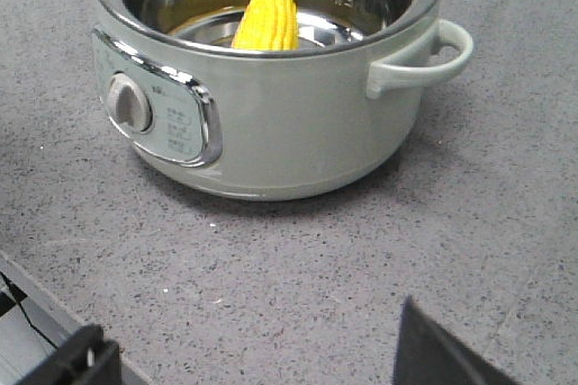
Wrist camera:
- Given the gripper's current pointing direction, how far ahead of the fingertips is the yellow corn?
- 13.5 in.
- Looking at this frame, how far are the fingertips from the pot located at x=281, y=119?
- 9.2 in.
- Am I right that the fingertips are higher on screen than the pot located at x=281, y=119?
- No.
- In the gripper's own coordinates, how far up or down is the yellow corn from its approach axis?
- Up 2.3 in.
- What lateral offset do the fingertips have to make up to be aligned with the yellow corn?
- Right 0.5 in.
